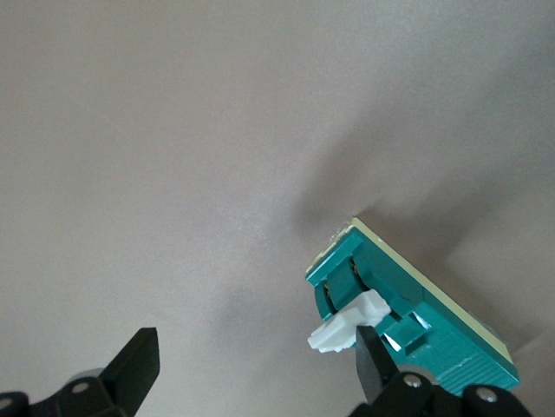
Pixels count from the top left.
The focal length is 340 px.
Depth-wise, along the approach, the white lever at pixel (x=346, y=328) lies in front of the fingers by 0.6 centimeters.
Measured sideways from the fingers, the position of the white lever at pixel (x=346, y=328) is 4.5 centimeters to the right.
